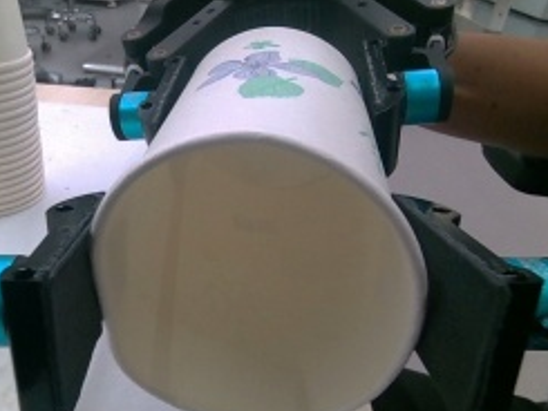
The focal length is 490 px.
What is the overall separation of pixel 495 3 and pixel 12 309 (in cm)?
312.4

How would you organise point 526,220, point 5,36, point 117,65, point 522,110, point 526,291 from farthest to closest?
point 117,65 → point 526,220 → point 522,110 → point 5,36 → point 526,291

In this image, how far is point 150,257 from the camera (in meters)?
0.08

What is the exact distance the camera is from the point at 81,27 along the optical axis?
132.72 inches

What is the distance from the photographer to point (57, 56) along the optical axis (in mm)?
2737

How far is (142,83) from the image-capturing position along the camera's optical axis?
0.535ft

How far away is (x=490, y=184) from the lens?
5.802ft

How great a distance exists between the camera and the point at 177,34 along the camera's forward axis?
0.563 ft

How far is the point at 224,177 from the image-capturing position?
77 mm

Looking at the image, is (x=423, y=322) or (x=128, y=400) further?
(x=128, y=400)

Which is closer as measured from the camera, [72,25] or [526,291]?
[526,291]

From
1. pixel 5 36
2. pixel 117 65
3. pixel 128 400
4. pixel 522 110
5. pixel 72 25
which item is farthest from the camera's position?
pixel 72 25

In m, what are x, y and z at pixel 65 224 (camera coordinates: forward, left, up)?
(0.085, 0.038, -0.003)

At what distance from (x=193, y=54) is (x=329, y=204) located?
111 mm

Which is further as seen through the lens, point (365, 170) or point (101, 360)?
point (101, 360)

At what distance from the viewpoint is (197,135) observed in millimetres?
75

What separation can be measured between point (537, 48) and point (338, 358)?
1.006 feet

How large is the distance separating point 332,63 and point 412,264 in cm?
6.5

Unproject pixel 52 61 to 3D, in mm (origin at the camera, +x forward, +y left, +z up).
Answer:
(2644, 1262, 827)

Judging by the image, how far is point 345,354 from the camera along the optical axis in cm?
8.7

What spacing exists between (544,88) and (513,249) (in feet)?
3.94

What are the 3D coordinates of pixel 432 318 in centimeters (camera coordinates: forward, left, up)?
(8.9, -2.7, -2.0)
